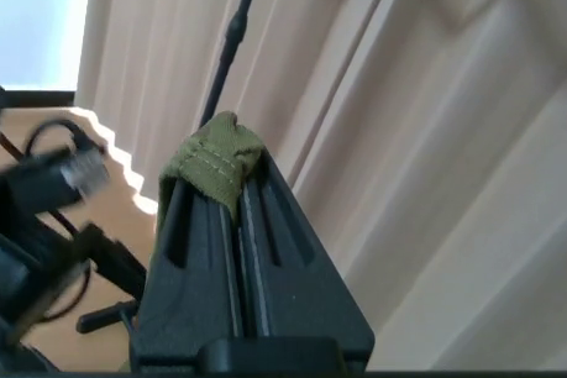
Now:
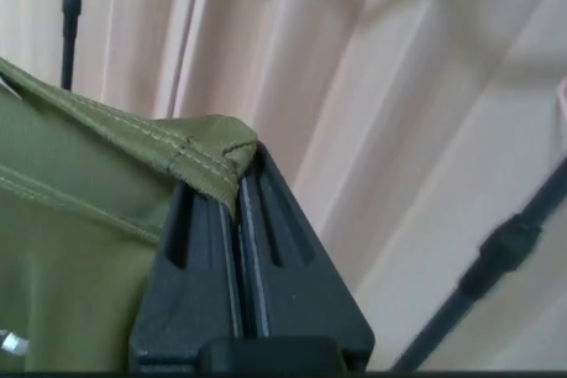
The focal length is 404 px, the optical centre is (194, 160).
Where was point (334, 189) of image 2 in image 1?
[493, 263]
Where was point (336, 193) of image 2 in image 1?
[495, 268]
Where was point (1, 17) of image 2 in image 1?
[148, 36]
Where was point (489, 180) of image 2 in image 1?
out of view
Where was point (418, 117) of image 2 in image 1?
out of view
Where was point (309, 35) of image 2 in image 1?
[497, 87]
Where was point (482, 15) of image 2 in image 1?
out of view
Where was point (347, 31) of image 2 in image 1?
[550, 87]
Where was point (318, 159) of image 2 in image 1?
[478, 226]
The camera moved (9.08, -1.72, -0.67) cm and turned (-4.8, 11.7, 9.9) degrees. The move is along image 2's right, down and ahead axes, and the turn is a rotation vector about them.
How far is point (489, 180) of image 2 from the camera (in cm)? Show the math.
In image 1: out of view, so can't triangulate
Depth ≈ 52.6 cm
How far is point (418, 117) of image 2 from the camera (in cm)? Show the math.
In image 1: out of view, so can't triangulate
Depth ≈ 55.9 cm
